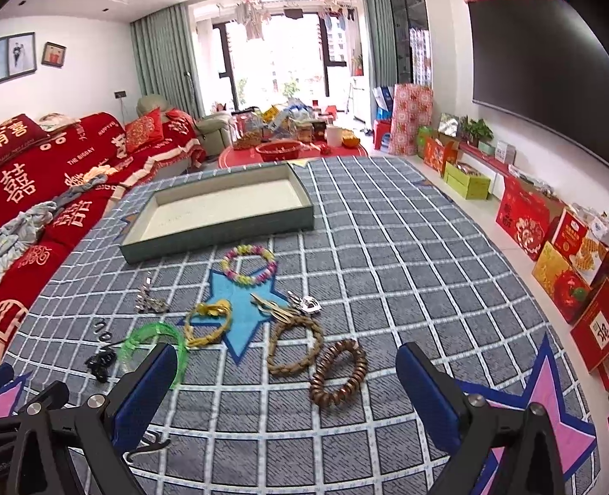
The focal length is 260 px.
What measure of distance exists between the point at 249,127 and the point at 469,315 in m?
1.539

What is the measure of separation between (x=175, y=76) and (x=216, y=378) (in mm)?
3742

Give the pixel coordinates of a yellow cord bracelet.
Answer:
(208, 325)

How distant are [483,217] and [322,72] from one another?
401.3cm

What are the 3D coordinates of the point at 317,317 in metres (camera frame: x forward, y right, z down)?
(0.241, 0.012, 0.066)

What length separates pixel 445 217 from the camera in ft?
1.250

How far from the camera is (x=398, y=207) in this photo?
41.0 centimetres

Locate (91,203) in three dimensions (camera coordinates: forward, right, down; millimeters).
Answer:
(928, -1005, -242)

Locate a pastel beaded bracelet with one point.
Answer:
(248,265)

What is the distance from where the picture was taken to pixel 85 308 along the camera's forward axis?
25.5 cm

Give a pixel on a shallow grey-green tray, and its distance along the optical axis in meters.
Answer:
[225,230], 0.337 meters

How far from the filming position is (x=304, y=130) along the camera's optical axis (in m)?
1.232

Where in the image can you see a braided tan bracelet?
(295, 348)

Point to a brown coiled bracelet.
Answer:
(339, 378)

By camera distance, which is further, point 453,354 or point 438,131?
point 438,131

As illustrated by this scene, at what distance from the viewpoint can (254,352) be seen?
0.212 metres

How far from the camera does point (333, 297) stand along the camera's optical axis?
26.0 centimetres

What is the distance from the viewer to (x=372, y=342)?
213 mm

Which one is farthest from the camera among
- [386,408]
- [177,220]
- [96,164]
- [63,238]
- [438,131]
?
[438,131]

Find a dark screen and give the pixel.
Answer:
[546,67]

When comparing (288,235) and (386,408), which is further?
(288,235)

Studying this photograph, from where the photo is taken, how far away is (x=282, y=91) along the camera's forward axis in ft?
13.699

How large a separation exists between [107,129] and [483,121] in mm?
3345
